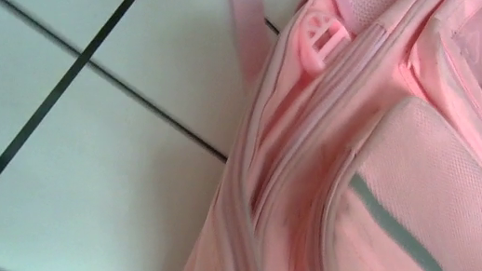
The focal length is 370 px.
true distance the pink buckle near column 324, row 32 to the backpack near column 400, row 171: 0.083 m
